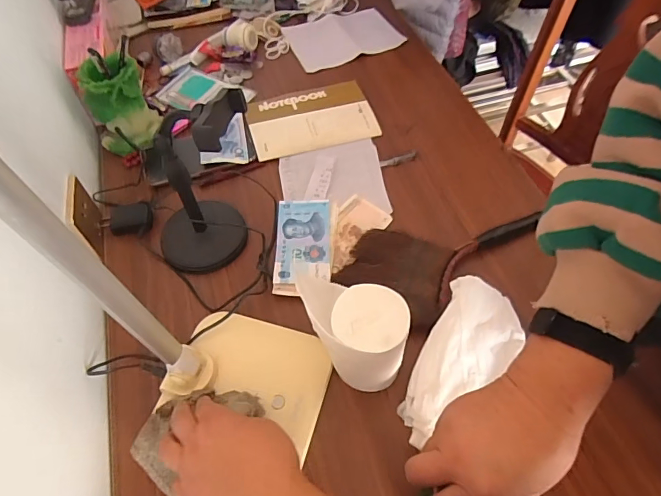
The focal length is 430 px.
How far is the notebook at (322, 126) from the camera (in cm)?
71.5
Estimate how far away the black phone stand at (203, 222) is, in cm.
49.3
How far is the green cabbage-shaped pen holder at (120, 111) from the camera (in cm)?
64.1
